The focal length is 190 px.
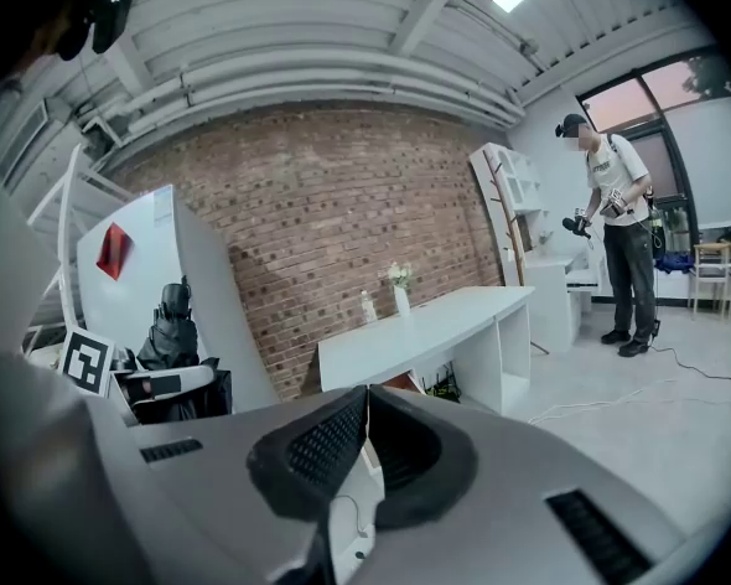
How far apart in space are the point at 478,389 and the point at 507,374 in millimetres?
272

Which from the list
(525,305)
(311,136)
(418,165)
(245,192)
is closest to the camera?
(525,305)

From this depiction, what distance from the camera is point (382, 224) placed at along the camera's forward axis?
121.3 centimetres

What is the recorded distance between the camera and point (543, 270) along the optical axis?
44.84 inches

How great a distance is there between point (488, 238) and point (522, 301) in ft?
3.21

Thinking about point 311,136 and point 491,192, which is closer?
point 311,136

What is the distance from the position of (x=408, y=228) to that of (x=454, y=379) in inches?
46.25

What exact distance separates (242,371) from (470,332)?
940 millimetres

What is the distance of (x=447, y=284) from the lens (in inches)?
54.35

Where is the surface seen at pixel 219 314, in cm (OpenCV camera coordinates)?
(-55.3, 8.2, 60.9)

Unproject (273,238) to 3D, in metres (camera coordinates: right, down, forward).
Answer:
(-0.539, -0.314, 1.012)

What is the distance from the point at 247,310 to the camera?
0.97m

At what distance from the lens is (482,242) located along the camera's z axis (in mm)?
1515

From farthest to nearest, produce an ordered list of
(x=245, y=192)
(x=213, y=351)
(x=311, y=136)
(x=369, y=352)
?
(x=311, y=136) > (x=245, y=192) > (x=369, y=352) > (x=213, y=351)

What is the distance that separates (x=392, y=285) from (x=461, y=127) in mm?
1925

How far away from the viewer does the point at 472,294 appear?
1.14 meters

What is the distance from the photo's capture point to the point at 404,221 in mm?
1265

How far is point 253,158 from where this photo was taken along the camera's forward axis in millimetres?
945

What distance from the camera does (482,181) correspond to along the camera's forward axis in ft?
4.62

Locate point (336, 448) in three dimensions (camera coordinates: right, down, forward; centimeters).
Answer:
(-1.5, 7.6, 7.6)

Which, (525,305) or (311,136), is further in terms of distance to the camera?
(311,136)

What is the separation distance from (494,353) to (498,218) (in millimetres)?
1248

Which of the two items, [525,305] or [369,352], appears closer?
[369,352]
